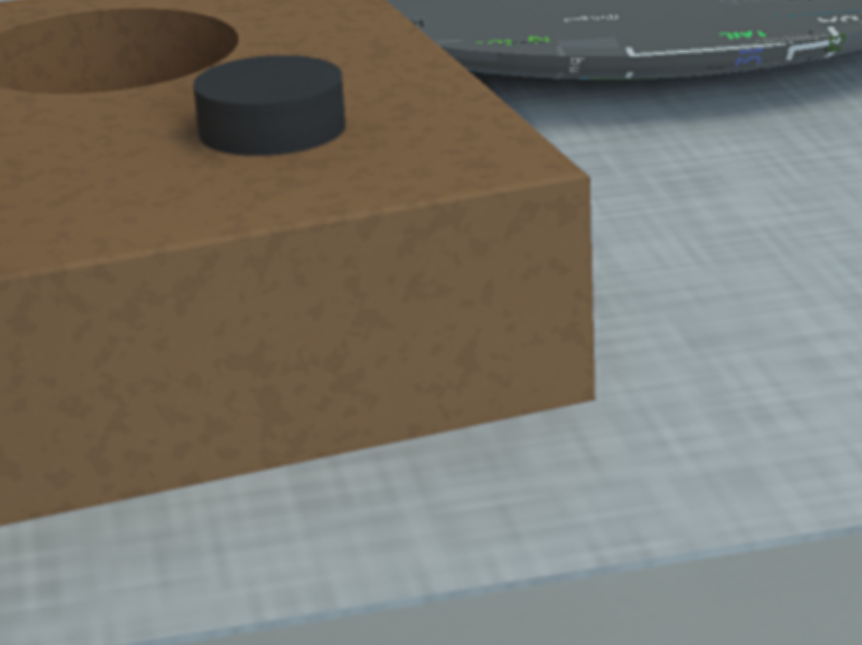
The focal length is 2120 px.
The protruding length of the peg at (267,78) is 6 millimeters.
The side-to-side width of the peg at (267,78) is 18 millimeters.
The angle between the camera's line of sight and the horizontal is 25°.
